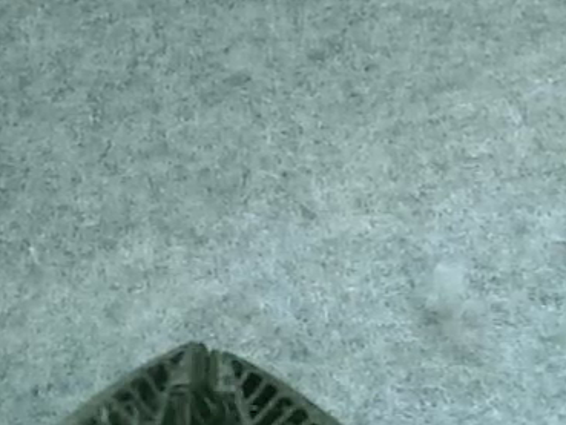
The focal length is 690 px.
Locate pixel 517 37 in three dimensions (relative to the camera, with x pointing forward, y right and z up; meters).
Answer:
(0.239, 0.079, 0.059)

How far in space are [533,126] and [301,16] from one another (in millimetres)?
87

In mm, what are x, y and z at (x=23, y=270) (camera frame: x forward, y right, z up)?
(205, -78, -18)

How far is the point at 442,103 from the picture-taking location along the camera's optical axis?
228 millimetres

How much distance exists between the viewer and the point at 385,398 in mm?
185

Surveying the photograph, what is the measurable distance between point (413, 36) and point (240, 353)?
12.5 cm

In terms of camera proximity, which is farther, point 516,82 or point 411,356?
point 516,82

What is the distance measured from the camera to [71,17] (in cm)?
25.1

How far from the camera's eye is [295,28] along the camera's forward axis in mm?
245

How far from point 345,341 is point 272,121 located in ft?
0.253

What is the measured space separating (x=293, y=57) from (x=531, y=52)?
0.258ft

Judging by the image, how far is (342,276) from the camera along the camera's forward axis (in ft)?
0.661

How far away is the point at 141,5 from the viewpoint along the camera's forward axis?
0.828 feet

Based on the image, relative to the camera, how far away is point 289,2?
250 millimetres

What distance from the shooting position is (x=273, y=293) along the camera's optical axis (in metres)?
0.199

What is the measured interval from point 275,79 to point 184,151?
0.132 ft

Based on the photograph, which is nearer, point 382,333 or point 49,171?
point 382,333

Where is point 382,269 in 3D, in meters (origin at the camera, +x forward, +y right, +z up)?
(0.202, 0.029, -0.017)

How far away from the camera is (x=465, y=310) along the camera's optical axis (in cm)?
19.5

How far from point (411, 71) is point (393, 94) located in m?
0.011

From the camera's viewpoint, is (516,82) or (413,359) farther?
(516,82)
